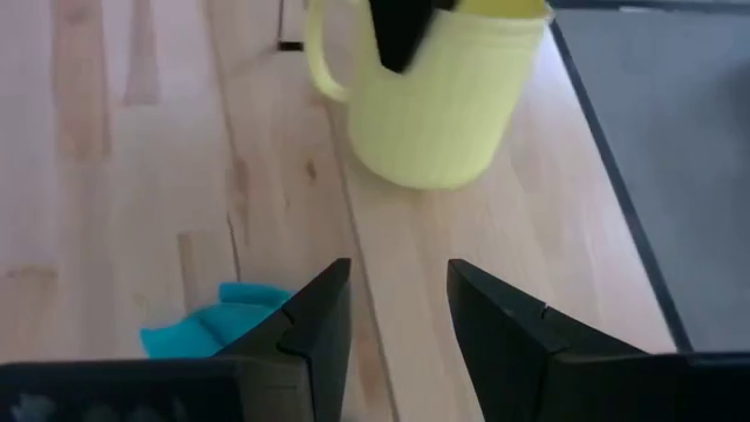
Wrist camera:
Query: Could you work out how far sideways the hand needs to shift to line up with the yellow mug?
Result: From here, 1.4 cm right.
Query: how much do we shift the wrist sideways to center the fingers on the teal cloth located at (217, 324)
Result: My estimate is 13.2 cm left.
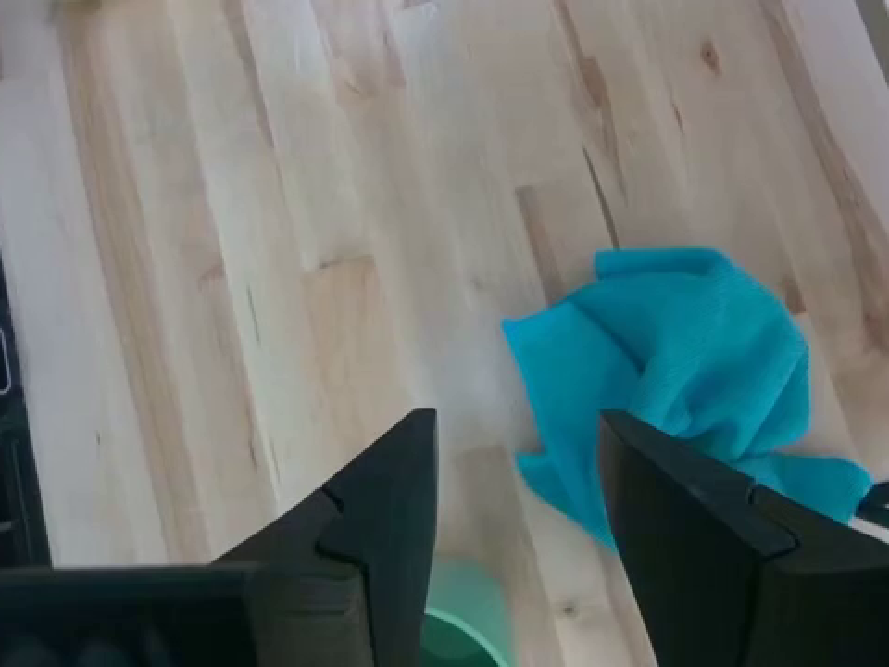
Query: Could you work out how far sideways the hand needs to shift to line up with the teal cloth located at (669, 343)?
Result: From here, 7.6 cm right.
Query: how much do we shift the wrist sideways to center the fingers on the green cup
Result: My estimate is 1.3 cm left.
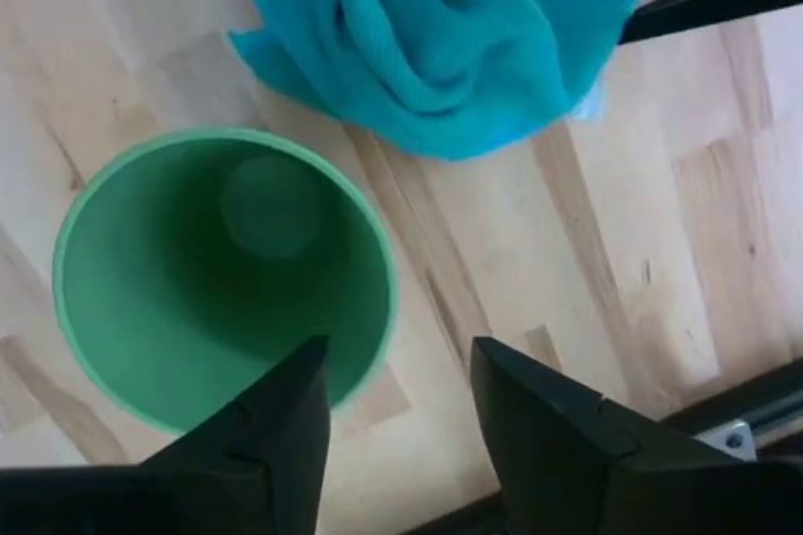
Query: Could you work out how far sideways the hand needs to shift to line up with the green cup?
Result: From here, 7.5 cm left.
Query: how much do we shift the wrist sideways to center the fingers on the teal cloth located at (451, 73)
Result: My estimate is 2.1 cm right.
